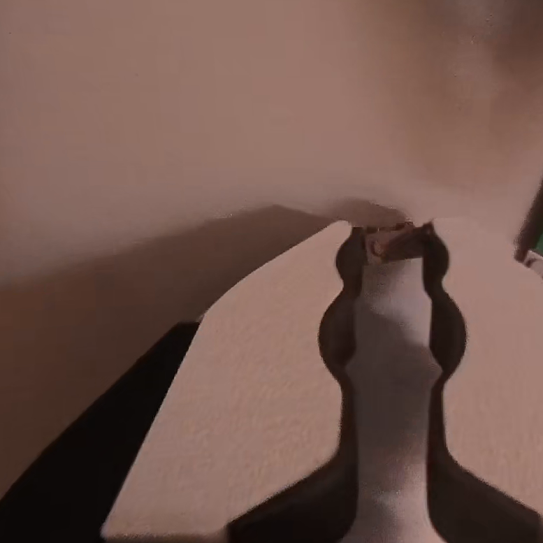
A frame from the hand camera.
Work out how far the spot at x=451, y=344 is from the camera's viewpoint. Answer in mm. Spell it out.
Ninety-two millimetres.
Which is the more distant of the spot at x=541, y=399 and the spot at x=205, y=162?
The spot at x=205, y=162.
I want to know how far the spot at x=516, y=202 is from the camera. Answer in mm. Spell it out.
One hundred forty-nine millimetres.
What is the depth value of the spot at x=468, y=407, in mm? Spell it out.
Seventy-five millimetres.
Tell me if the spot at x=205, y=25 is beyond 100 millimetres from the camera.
Yes.
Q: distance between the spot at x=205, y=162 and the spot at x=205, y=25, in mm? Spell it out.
Thirty-six millimetres.
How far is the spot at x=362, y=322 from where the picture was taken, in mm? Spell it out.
One hundred forty-eight millimetres.
